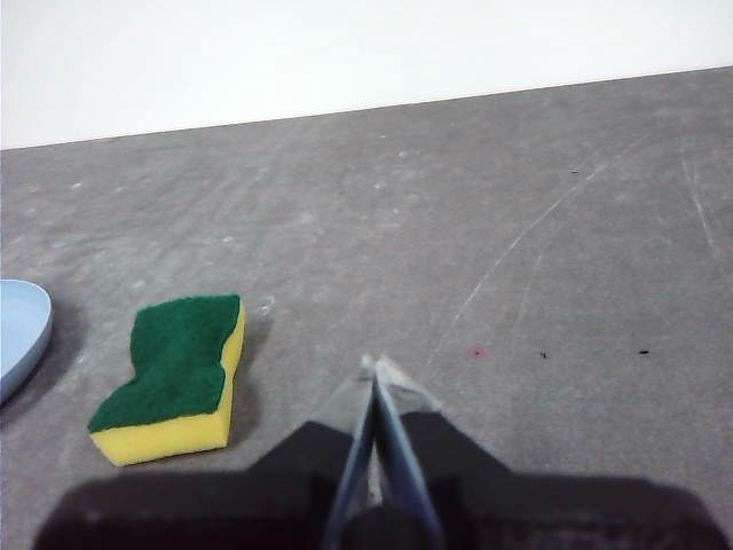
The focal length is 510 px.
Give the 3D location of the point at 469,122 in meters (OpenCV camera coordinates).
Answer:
(0.118, -0.191, 0.653)

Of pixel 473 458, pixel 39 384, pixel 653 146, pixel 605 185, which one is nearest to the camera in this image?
pixel 473 458

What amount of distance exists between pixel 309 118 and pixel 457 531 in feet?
2.508

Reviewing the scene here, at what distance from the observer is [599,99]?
2.116 ft

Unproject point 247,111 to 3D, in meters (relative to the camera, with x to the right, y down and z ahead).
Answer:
(-0.195, -0.248, 0.792)

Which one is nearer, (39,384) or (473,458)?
(473,458)

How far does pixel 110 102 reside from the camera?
0.811 metres

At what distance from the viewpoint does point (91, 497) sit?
0.178ft

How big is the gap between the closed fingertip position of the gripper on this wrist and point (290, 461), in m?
0.054

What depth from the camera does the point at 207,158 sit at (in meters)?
0.685

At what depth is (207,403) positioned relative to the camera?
25.8cm

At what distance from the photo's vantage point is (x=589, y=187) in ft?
1.501

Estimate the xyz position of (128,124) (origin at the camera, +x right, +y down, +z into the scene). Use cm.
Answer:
(-39.3, -23.8, 82.8)

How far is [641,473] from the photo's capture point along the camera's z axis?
230mm

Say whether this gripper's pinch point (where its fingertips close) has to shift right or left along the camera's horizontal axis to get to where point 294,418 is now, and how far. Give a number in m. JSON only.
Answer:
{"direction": "left", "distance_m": 0.045}

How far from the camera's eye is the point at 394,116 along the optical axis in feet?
2.356

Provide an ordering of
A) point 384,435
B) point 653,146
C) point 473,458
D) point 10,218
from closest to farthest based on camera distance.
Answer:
point 473,458, point 384,435, point 653,146, point 10,218

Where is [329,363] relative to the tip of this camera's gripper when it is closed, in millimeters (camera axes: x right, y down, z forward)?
(-29, 30, 186)

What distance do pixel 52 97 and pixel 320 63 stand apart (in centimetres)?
44.0

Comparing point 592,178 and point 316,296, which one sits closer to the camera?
point 316,296

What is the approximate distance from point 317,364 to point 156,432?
0.327 feet

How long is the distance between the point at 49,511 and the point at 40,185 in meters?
0.572

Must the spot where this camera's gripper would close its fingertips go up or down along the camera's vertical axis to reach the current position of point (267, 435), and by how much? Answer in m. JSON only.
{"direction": "down", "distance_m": 0.062}

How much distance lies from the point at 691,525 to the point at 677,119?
0.607m

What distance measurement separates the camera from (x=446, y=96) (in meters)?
0.740

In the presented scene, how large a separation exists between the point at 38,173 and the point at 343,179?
485 millimetres

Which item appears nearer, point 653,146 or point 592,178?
point 592,178
